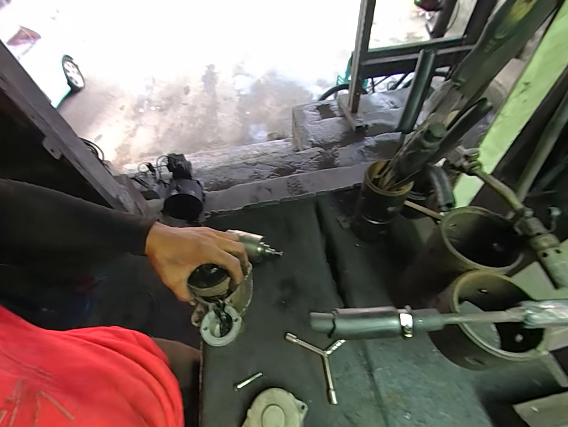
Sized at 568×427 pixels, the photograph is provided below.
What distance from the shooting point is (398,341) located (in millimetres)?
469

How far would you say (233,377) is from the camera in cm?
46.5

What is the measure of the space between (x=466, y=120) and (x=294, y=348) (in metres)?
0.436

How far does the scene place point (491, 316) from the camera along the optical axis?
26.0cm

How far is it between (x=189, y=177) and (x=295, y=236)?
49.25 inches

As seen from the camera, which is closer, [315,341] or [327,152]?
[315,341]

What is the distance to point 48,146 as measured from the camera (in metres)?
1.032

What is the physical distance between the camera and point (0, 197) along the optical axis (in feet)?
1.106

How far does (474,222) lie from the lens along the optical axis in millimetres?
362

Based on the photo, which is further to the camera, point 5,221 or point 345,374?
point 345,374

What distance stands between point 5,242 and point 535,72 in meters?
0.689

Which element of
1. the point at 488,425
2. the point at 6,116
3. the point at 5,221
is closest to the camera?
the point at 5,221

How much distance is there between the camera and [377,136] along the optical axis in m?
2.440

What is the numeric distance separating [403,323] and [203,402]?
1.210ft

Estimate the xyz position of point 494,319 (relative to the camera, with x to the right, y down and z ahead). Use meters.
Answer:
(0.202, 0.102, 0.259)

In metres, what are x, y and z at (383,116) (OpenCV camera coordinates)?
(0.960, -0.939, 2.613)

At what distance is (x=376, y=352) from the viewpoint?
0.462 metres

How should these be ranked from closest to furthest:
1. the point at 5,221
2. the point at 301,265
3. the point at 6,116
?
the point at 5,221, the point at 301,265, the point at 6,116

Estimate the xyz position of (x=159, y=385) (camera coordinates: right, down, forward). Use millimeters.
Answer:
(-210, 289, 454)

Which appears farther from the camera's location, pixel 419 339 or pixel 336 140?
pixel 336 140

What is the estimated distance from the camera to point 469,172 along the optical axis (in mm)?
401

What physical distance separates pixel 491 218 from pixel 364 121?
237.5 centimetres

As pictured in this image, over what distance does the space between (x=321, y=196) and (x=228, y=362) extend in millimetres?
403
